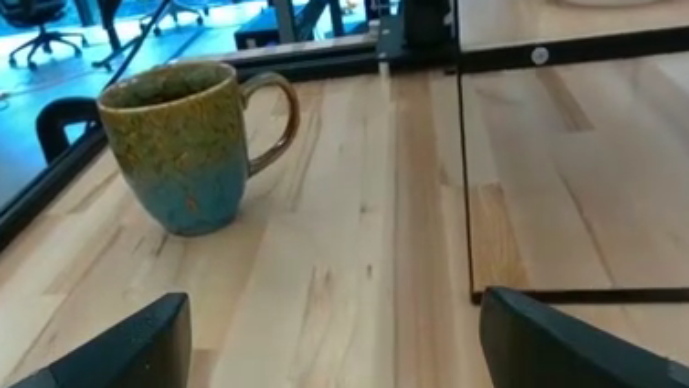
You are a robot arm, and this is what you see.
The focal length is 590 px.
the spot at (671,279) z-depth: 358 millimetres.
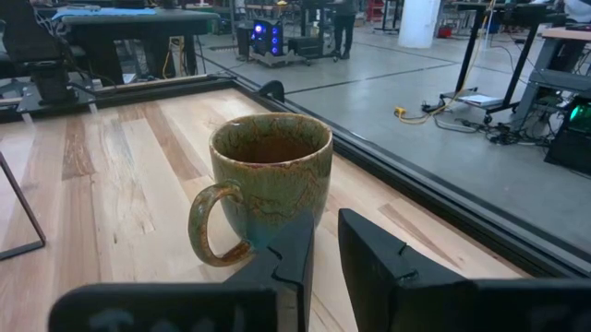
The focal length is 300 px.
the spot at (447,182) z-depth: 2071 millimetres.
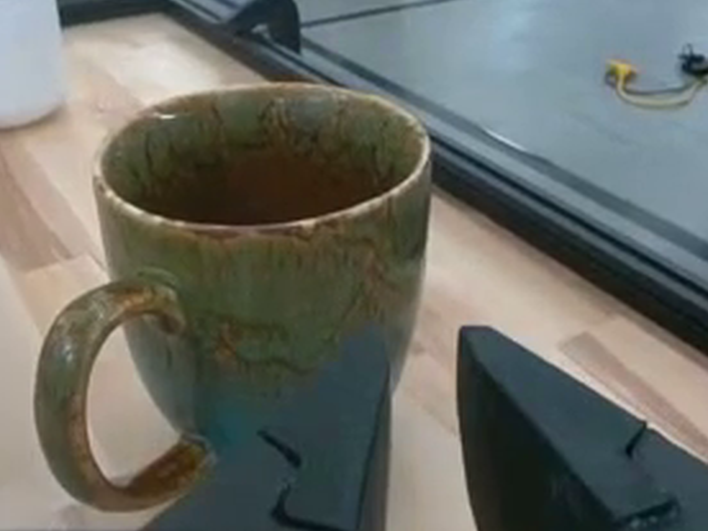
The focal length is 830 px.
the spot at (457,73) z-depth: 3251 millimetres.
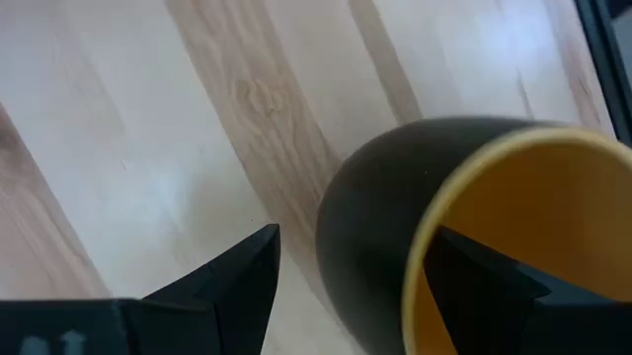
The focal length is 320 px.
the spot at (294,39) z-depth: 181 millimetres.
